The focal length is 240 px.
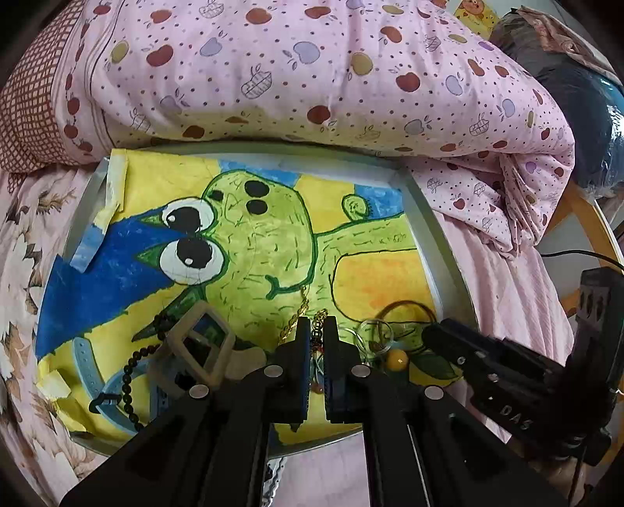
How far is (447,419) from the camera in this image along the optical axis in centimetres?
5.1

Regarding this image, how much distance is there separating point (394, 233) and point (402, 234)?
0.012 metres

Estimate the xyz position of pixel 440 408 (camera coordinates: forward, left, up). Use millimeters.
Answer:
(56, -39, -45)

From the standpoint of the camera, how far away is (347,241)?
22.9 cm

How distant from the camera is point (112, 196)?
153 millimetres

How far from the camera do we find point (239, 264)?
18.5 centimetres

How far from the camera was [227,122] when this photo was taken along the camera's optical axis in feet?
0.531

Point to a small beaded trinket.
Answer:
[317, 338]

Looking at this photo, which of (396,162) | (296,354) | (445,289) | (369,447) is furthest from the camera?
(396,162)

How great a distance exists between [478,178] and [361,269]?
25.4 centimetres

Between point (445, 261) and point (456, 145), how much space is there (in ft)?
0.406

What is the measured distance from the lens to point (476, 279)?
0.872 ft

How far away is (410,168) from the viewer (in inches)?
11.31

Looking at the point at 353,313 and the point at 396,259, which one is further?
the point at 396,259

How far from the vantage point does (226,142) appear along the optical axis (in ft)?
0.657

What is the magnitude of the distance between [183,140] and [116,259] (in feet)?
0.401

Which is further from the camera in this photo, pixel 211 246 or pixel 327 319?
pixel 211 246

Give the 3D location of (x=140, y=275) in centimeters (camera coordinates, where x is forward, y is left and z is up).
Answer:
(15.4, 13.7, -1.0)
